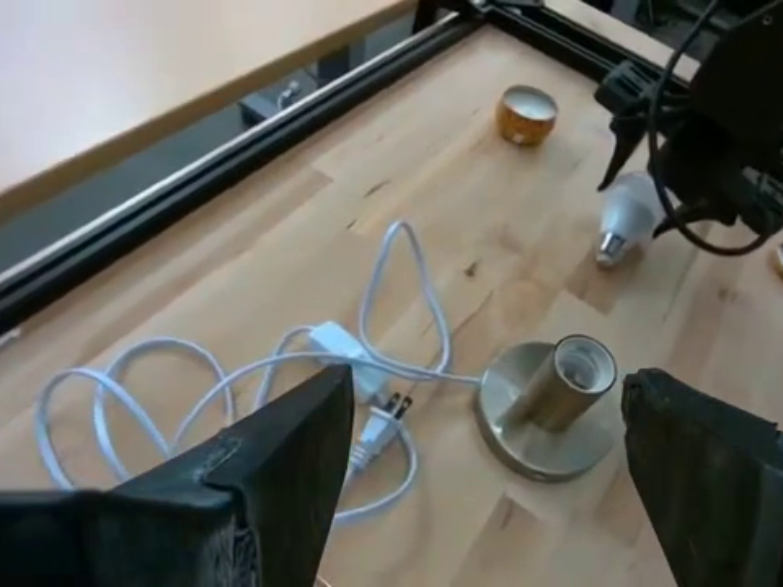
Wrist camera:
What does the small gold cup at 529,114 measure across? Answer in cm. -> 5.8 cm
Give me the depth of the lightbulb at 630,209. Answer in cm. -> 46.8 cm
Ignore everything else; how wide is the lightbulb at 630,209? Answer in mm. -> 52 mm
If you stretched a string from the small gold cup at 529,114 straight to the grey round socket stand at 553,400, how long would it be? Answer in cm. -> 32.0 cm
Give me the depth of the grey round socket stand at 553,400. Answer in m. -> 0.323 m
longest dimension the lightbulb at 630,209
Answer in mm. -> 80 mm
